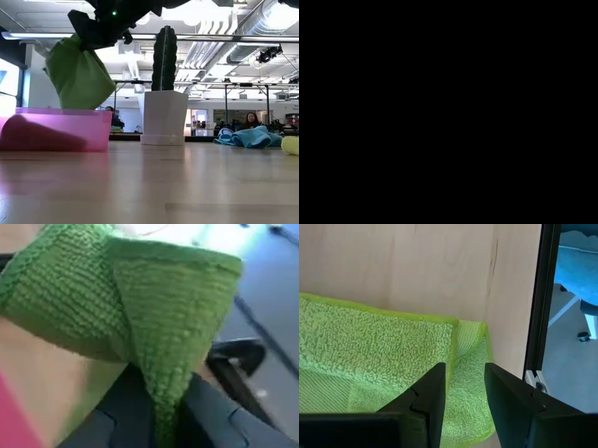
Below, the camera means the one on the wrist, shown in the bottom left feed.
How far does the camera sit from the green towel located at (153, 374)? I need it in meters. 0.090 meters.
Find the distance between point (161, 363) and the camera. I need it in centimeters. 8.8 centimeters.
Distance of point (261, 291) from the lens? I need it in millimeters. 2495 millimeters.
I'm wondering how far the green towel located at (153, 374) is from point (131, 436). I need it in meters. 0.026 meters.
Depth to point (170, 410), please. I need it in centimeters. 8.8 centimeters.
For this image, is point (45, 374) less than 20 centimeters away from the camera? No.
